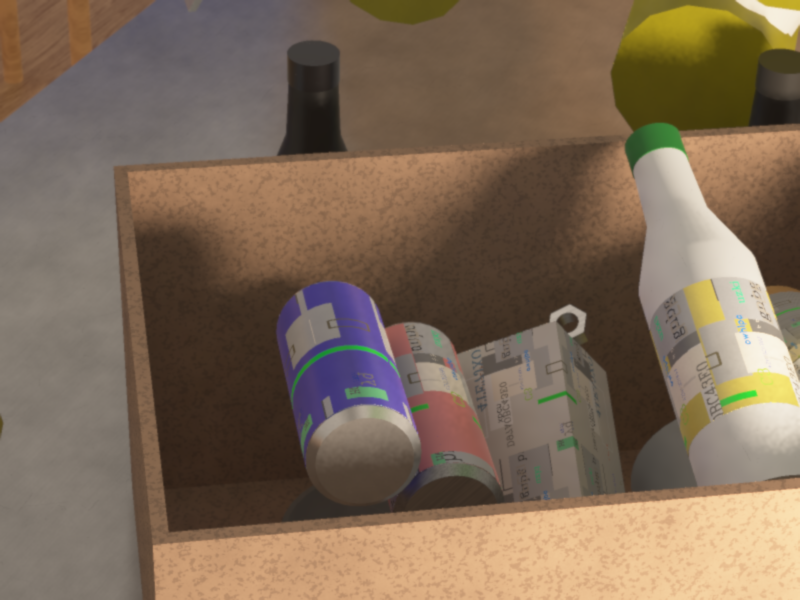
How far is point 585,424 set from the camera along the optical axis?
1110 millimetres

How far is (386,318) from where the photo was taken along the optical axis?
1214mm

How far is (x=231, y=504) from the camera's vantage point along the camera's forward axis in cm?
124.9

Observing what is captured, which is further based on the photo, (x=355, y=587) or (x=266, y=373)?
(x=266, y=373)

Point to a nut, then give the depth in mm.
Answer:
(573,316), 1152 mm

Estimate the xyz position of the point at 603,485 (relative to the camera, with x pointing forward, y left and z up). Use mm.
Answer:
(1105, -104, -95)

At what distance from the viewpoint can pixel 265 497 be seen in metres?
1.255

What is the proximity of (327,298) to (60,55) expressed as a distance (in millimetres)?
2306

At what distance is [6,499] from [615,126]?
0.587 metres

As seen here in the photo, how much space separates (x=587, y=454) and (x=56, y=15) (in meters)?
2.437

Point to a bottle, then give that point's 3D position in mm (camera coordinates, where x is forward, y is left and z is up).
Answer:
(712, 326), at (1023, -148, -13)

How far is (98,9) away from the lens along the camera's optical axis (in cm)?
341.3

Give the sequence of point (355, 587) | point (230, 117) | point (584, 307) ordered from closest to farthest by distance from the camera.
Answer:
1. point (355, 587)
2. point (584, 307)
3. point (230, 117)

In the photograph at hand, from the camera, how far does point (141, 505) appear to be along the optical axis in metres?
1.052

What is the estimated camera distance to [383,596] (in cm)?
93.3

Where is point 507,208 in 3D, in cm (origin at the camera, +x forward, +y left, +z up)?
(118.4, -5.9, 5.0)

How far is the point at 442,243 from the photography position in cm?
119.0

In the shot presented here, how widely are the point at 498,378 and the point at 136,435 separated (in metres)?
0.194

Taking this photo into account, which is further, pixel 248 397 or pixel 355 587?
pixel 248 397
